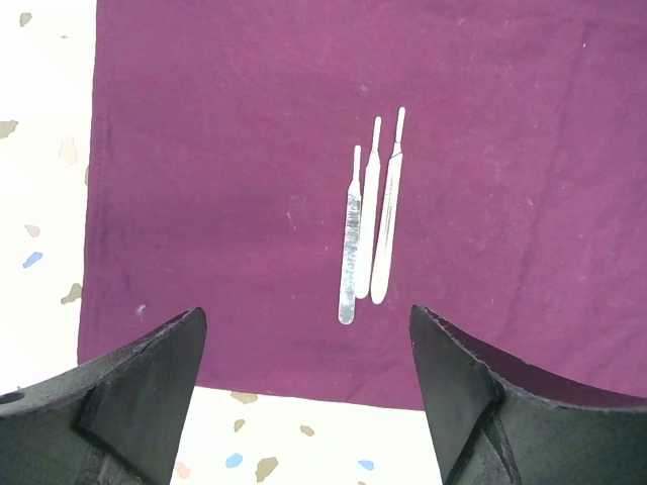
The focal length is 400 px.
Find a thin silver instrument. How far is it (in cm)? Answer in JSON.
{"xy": [354, 201], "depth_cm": 26.9}
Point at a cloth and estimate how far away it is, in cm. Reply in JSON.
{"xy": [235, 106], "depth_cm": 25.1}
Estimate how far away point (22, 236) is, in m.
0.257
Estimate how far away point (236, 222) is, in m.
0.265
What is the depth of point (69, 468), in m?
0.067
